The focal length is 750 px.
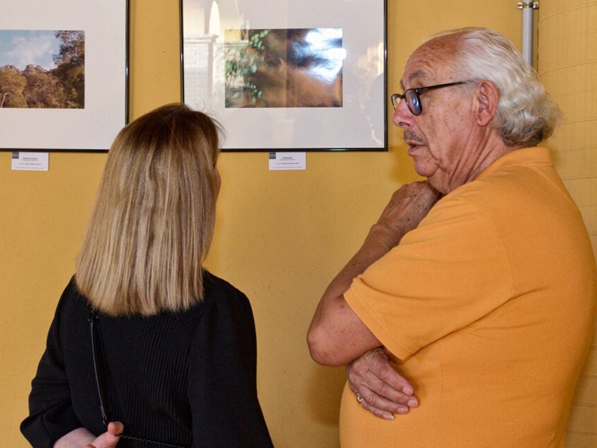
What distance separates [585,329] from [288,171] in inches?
50.4

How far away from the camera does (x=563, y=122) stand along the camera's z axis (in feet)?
6.82

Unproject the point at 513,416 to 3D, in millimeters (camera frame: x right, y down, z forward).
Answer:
(391, 351, 1376)

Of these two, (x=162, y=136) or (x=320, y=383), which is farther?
(x=320, y=383)

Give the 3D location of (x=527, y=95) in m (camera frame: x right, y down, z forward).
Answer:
(0.45, -0.25, 1.49)

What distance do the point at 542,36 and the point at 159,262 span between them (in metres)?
1.40

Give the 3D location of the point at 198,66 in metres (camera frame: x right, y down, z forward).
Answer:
(-0.33, -0.52, 2.47)

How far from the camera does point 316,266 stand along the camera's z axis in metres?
2.53

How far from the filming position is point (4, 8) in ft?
8.14

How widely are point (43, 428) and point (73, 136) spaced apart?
3.87ft

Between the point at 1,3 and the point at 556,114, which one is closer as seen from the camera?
the point at 556,114

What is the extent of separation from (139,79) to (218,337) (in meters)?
1.35

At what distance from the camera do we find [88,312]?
1.51 m

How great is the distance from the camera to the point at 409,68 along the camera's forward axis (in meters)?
1.59

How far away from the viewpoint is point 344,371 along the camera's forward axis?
99.8 inches

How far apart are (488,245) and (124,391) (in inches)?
29.0

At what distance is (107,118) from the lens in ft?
8.14

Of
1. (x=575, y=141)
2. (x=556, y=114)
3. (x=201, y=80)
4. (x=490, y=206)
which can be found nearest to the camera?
(x=490, y=206)

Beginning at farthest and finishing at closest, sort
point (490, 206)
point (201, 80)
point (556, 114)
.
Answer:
1. point (201, 80)
2. point (556, 114)
3. point (490, 206)

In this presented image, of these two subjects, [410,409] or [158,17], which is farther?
[158,17]

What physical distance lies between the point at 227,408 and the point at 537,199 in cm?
68

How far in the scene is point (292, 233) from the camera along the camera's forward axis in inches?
99.6

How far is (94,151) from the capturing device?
2.50 m
